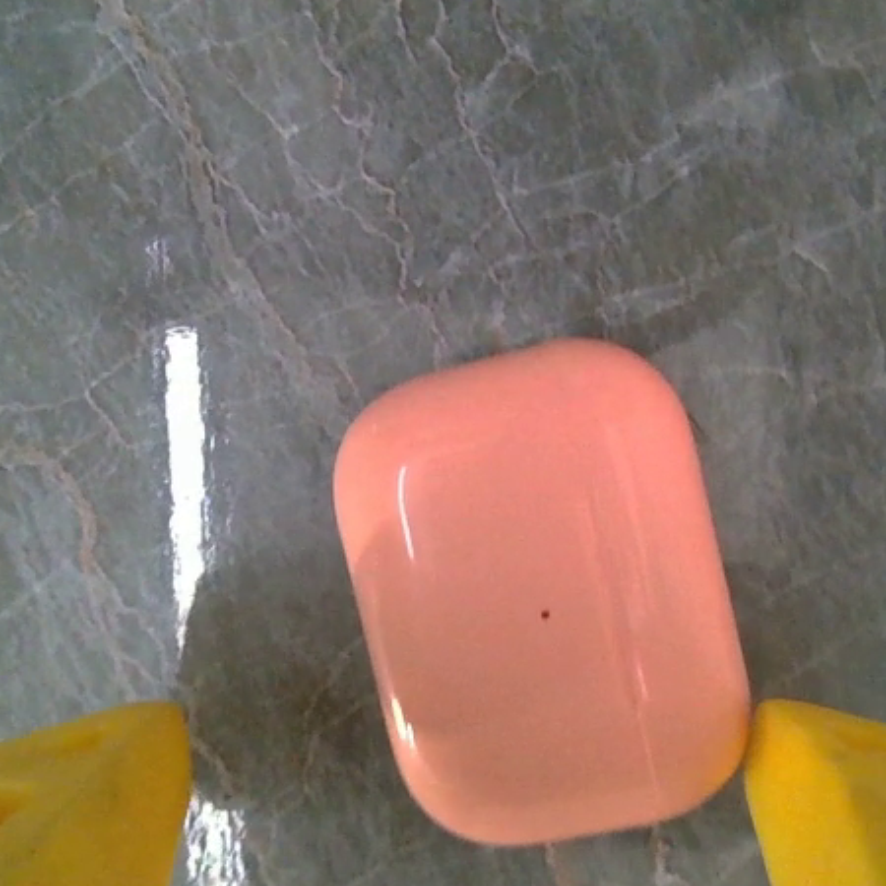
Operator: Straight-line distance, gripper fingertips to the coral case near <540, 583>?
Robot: 0.9 in
